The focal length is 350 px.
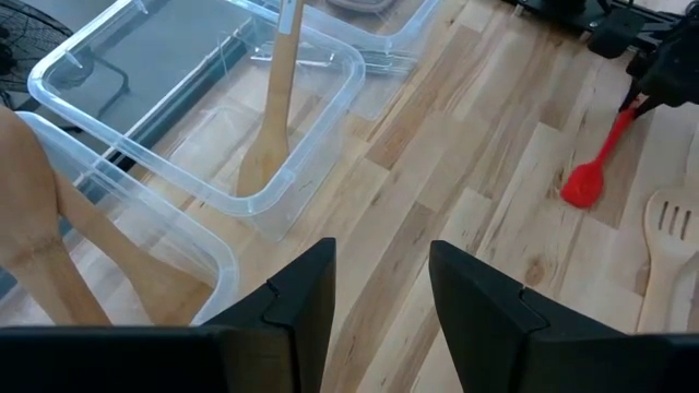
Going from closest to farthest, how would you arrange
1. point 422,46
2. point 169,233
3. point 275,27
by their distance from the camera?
point 275,27 → point 169,233 → point 422,46

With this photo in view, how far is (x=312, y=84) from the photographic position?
49.9 cm

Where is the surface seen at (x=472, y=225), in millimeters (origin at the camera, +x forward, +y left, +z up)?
(416, -142, -31)

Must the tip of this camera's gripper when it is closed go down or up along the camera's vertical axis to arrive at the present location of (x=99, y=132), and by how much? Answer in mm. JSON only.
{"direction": "up", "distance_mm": 74}

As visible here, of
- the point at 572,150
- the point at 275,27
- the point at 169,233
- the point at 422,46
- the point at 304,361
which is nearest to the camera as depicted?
the point at 304,361

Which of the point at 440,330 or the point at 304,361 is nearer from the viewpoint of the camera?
the point at 304,361

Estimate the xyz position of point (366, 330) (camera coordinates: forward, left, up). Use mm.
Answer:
(365, -15, -135)

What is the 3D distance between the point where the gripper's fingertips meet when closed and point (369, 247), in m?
0.29

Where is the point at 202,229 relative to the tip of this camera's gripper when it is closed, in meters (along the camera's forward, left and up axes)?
(0.140, 0.116, -0.002)

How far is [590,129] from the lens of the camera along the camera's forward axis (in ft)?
1.56

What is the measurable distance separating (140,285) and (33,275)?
0.07 meters

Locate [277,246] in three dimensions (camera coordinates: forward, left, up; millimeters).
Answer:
(401, 84, -53)

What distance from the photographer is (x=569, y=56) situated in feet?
1.74

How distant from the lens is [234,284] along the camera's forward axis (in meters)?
0.24

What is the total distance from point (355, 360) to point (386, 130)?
0.924 feet

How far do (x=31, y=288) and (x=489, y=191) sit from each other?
0.46 m

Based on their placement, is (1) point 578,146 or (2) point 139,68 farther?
(1) point 578,146

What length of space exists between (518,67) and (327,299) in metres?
0.55

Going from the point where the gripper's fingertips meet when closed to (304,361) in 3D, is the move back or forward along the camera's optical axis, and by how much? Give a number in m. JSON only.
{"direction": "back", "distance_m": 0.042}

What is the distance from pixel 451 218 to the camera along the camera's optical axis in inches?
16.48

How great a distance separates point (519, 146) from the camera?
462mm

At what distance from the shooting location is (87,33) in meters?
0.33

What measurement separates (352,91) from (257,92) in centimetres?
23.0

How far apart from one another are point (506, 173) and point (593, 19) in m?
0.31

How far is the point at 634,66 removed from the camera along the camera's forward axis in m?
0.43

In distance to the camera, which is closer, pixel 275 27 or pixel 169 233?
pixel 275 27

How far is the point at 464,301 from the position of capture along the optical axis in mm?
79
